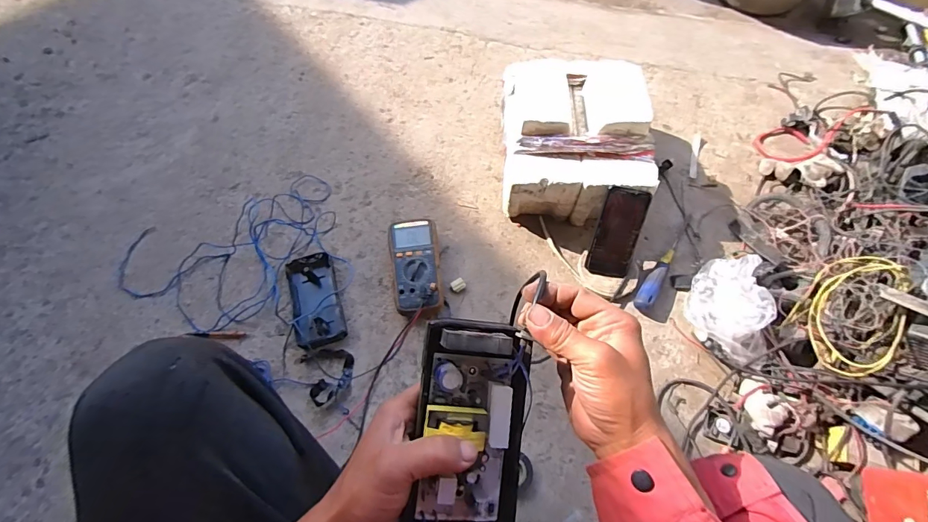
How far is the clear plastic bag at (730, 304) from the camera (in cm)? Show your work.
Edge pixels: (751, 254), (751, 368)
Real span parallel to the image plane ≈ 20.3 cm
Span in the image = 368 − 254 = 114 px
Focal length ≈ 420 px
Depth = focal length × real span / span in the image = 420 × 20.3 / 114 = 74.8 cm
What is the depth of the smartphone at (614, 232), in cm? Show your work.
Edge pixels: (631, 188), (603, 275)
Real span parallel to the image plane ≈ 16.9 cm
Span in the image = √((631 − 603)² + (275 − 188)²) = 91 px
Depth = focal length × real span / span in the image = 420 × 16.9 / 91 = 78.0 cm
